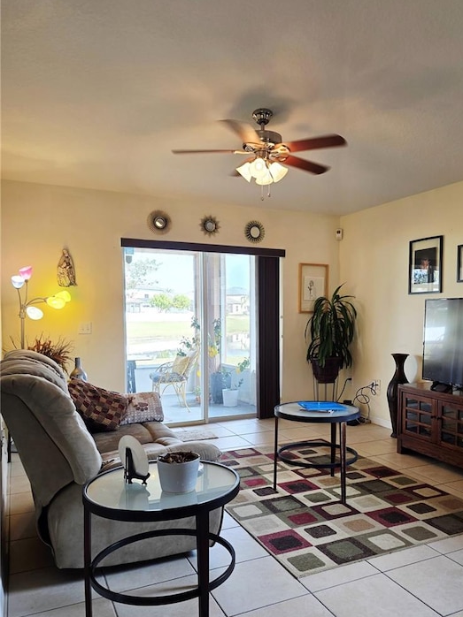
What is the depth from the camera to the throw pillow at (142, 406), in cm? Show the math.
Edge pixels: (122, 420), (163, 420)
Physical size parallel to the image plane ≈ 34.1 cm
Size in pixels = 163 − 122 = 41 px
Focal length ≈ 470 px
Depth = focal length × physical size ÷ size in pixels = 470 × 34.1 ÷ 41 = 390.9 cm
